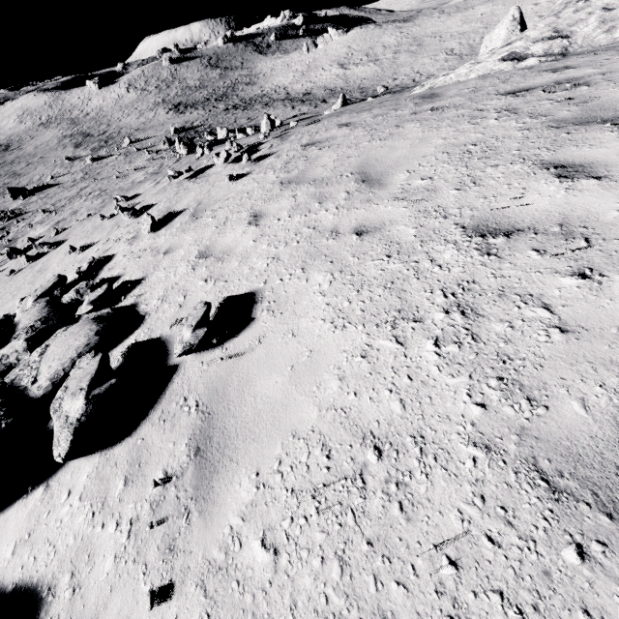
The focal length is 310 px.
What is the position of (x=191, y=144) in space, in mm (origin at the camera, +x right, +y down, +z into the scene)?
(-10062, -14120, 26500)

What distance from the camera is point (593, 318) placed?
1976 mm

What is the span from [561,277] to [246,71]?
3924 inches

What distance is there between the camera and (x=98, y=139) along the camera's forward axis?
54.2 meters

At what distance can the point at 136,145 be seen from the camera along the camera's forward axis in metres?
43.9

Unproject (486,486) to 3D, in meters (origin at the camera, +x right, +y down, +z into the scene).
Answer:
(0.93, 0.93, 1.63)

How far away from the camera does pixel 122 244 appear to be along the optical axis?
7.91 metres

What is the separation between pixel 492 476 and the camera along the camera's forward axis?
1648 millimetres

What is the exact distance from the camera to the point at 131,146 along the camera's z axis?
43.9 m

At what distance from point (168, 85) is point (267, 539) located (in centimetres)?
10342

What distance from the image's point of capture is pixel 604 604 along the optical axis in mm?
1229

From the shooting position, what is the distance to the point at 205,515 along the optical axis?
2.16 metres

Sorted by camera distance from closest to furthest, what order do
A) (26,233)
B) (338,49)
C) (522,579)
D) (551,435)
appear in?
(522,579) < (551,435) < (26,233) < (338,49)

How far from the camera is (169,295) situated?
4773 mm

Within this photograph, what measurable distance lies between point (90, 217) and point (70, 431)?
13.4 metres

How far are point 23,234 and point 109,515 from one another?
70.3ft

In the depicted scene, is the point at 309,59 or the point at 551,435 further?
the point at 309,59

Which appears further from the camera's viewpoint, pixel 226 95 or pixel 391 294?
pixel 226 95

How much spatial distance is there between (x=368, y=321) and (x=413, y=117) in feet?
17.5

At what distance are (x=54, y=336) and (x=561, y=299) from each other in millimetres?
6542

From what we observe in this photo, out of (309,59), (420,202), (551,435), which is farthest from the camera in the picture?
(309,59)

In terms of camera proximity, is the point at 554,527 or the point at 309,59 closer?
the point at 554,527

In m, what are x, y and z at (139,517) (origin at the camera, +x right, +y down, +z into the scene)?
(-1.30, 1.59, 2.37)
